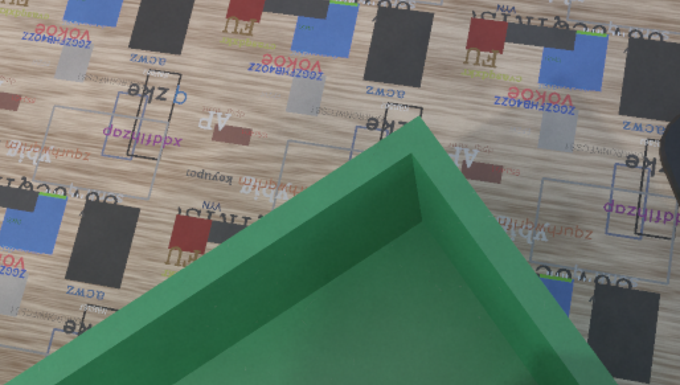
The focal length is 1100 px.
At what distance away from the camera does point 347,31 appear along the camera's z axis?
68.7 centimetres

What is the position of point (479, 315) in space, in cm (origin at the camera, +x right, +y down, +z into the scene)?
(7.8, 6.9, 62.0)

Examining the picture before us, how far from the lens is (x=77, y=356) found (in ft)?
1.699

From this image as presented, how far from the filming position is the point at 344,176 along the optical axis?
20.87 inches

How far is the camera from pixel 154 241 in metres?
0.659

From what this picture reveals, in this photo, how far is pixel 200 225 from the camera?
659 mm

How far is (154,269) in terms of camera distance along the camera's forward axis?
65.4 cm

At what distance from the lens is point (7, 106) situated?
0.699m

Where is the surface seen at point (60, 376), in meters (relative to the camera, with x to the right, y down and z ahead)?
(-0.132, 0.087, 0.516)

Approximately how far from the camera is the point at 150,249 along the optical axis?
0.658m

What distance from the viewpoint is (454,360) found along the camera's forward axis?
2.012ft
